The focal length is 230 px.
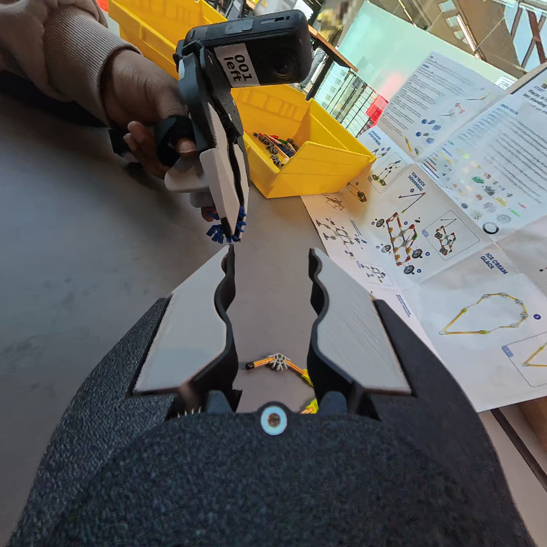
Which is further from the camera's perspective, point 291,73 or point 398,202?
point 398,202

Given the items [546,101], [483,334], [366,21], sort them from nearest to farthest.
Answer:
1. [483,334]
2. [546,101]
3. [366,21]

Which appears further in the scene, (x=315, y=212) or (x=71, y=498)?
(x=315, y=212)

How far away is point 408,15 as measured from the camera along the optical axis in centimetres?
414.9

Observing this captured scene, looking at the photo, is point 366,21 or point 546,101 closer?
point 546,101

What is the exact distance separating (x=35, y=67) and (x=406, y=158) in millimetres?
511

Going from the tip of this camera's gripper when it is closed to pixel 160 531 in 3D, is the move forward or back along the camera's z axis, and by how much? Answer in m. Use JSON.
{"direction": "back", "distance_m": 0.115}

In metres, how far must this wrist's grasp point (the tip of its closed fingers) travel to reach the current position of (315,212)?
0.30

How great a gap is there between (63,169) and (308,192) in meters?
0.35

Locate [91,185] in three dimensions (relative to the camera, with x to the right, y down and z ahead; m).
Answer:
(-0.168, -0.082, 0.213)

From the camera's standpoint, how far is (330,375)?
6.9cm

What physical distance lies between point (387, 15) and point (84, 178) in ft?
20.75

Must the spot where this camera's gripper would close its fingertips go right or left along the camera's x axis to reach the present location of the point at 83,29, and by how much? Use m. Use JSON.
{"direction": "left", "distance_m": 0.157}

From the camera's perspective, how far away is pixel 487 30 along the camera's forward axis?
366.3 cm

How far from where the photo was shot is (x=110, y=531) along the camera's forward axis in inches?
1.48

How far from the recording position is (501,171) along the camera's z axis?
33.6cm

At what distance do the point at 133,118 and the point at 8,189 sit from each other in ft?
0.38

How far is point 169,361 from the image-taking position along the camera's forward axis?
2.70 inches

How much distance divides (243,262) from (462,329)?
1.088 feet

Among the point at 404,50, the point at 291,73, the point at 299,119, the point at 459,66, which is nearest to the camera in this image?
the point at 291,73

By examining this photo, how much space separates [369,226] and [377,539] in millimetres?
496

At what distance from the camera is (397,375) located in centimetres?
6.5

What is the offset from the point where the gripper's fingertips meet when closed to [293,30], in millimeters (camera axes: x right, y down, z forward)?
(15, -170, 21)

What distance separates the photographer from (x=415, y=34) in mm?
3771

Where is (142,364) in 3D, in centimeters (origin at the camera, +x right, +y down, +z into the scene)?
(-3.9, 2.7, 6.8)

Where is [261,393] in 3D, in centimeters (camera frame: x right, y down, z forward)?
(-0.9, 9.3, 17.8)

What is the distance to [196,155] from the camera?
0.609ft
